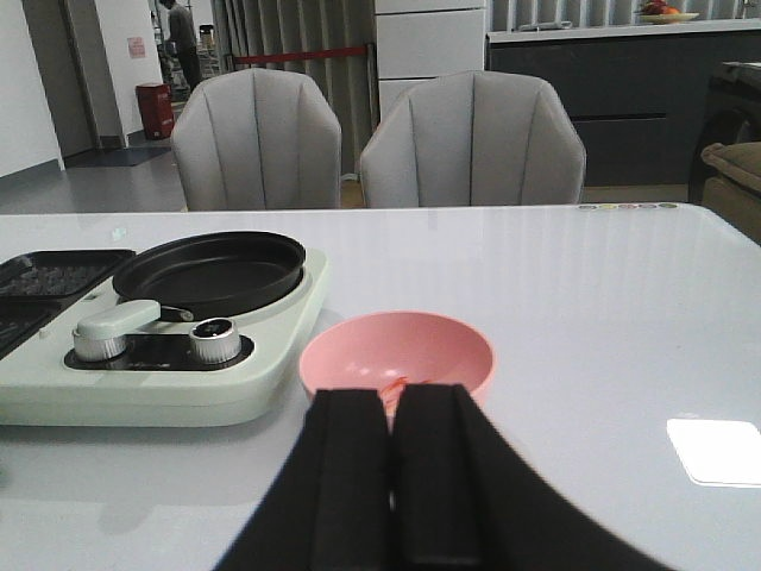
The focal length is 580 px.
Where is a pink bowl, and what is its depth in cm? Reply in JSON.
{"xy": [384, 351], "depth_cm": 44.7}
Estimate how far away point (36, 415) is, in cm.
40.2
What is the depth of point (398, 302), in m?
0.610
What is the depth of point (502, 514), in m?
0.074
